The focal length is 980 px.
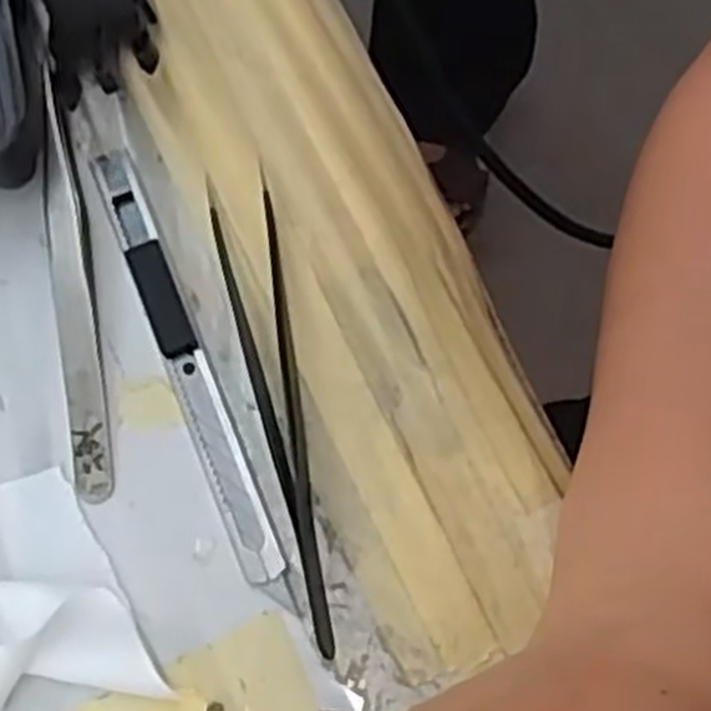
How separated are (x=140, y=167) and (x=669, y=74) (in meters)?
1.177

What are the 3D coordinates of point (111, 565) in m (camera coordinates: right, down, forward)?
(-0.061, 0.054, 0.245)

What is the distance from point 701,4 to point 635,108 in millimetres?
217

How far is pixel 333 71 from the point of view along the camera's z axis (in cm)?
29.8

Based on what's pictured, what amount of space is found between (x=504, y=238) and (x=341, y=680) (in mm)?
972

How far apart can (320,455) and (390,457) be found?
1.8 cm

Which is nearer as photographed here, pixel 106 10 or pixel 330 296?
pixel 330 296

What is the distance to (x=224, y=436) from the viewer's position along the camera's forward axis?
25.4 cm

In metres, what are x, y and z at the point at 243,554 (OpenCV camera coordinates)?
(-0.028, 0.050, 0.242)

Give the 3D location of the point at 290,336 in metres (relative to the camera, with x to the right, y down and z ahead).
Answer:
(-0.017, -0.003, 0.264)

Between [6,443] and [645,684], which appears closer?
[645,684]

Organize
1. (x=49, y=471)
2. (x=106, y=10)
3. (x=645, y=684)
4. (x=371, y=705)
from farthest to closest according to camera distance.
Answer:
(x=106, y=10)
(x=49, y=471)
(x=371, y=705)
(x=645, y=684)

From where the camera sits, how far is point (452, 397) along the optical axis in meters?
0.257

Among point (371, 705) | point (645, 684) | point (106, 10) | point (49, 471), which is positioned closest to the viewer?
point (645, 684)

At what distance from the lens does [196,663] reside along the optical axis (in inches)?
9.14

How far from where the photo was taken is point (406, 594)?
237 mm

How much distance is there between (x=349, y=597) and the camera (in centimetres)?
23.8

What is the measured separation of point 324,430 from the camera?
0.254 metres

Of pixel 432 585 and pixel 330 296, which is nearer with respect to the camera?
pixel 432 585

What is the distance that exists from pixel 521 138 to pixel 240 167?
104.5 cm

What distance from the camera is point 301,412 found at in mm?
256

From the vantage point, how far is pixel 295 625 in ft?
0.771

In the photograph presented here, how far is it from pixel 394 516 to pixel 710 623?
0.087 m
